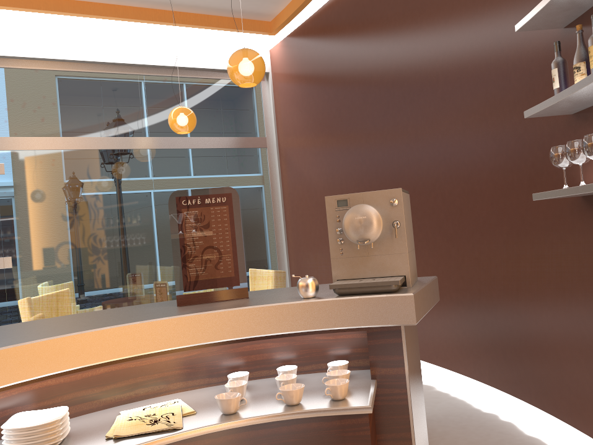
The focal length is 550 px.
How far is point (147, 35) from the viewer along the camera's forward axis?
6.60 meters

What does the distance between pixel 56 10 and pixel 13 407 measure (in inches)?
207

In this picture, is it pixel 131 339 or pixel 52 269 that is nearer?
pixel 131 339

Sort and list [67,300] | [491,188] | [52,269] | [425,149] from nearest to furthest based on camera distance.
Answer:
[491,188], [425,149], [67,300], [52,269]

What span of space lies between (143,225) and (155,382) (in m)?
4.91

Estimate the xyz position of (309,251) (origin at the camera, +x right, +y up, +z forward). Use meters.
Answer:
(0.16, -0.35, 6.76)

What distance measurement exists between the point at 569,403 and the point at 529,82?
1.85m

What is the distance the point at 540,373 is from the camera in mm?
3345

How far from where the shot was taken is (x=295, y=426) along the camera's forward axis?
1565 mm

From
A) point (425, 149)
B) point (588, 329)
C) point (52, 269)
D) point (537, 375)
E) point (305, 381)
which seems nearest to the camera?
point (305, 381)

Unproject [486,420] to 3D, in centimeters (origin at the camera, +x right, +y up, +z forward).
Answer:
(123, -128, 356)

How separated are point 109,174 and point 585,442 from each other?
534cm

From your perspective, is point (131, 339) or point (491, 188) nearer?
point (131, 339)

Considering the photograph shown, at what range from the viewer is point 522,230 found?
3406mm

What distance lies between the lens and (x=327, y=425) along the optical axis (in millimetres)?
1563

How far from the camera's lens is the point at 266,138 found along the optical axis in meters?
7.33

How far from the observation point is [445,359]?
4.50m

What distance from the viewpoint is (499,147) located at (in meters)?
3.57

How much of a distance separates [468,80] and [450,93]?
27 centimetres

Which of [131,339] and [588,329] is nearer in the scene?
[131,339]

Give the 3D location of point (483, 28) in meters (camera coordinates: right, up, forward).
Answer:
(1.24, 1.29, 3.63)

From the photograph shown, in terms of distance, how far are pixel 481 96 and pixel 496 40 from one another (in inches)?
15.3

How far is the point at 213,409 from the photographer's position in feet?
5.40
